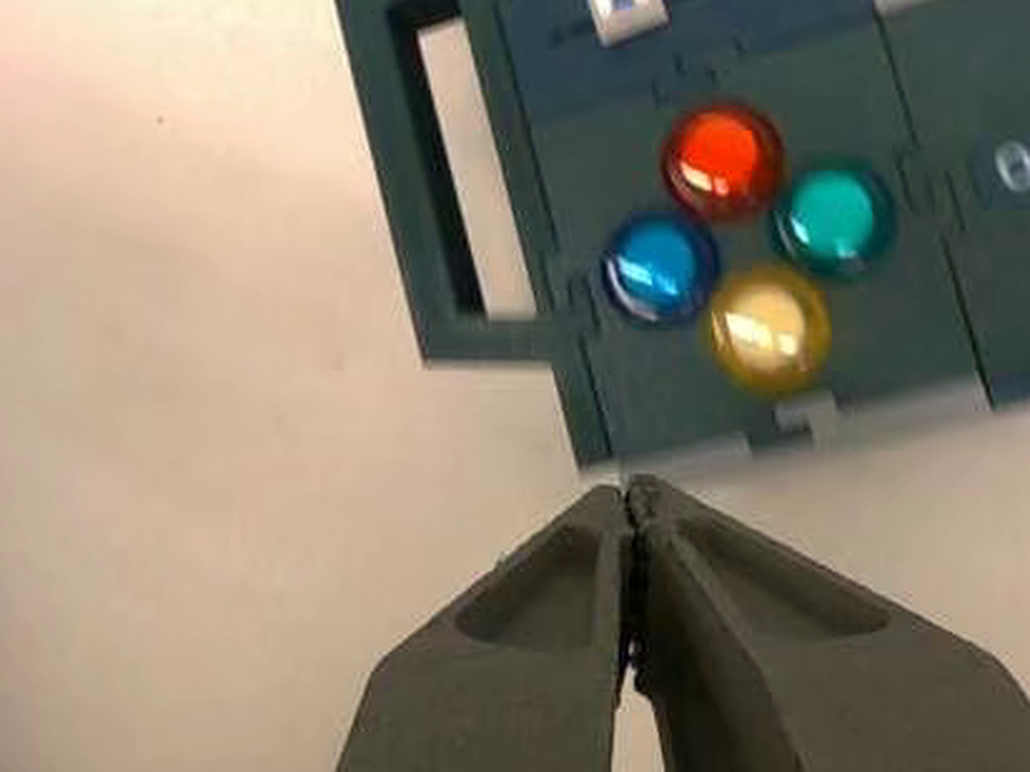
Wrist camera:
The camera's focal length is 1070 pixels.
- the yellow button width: 3 centimetres
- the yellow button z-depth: 28 centimetres
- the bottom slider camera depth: 28 centimetres
